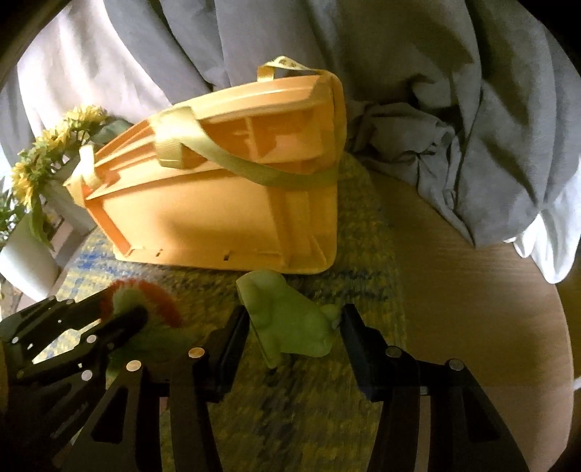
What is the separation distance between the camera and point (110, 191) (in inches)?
5.60

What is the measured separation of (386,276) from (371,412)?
0.114 metres

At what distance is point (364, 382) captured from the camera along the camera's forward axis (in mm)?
69

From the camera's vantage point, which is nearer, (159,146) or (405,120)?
(159,146)

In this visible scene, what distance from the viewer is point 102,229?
0.189 meters

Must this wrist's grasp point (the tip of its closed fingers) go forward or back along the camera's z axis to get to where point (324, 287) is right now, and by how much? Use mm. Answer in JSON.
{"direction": "forward", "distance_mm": 56}

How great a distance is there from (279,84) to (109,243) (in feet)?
1.151

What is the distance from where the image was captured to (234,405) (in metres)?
0.129

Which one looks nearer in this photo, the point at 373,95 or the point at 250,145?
the point at 250,145

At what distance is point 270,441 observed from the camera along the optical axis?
10.9 cm

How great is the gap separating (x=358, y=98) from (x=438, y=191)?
188 mm

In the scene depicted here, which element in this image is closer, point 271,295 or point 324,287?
point 271,295

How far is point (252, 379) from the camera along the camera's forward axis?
14.2 centimetres

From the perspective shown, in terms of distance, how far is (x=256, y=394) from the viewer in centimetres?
13.4

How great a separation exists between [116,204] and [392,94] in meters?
0.372

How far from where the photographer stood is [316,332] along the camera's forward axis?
3.81 inches

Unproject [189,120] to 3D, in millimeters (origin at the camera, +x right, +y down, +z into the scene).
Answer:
(-51, -63, 87)

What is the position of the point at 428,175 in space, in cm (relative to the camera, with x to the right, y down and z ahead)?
(17.8, -9.9, 24.8)

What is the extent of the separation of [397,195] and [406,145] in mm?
71

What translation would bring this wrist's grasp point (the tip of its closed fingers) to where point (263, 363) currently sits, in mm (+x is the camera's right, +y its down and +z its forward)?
(-23, 47, 20)

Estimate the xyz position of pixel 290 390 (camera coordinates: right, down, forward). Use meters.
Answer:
(-0.003, 0.098, 0.134)

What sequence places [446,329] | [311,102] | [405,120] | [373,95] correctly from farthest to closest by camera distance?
[373,95], [405,120], [446,329], [311,102]

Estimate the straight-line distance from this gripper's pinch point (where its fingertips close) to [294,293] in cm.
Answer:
2.8

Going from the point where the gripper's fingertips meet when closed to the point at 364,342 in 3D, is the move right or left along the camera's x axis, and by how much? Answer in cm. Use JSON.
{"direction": "right", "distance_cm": 2.7}

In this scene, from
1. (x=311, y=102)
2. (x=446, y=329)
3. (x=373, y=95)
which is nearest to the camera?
(x=311, y=102)

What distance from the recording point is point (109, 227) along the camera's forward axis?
19.6 centimetres

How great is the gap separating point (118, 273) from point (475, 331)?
40.4 centimetres
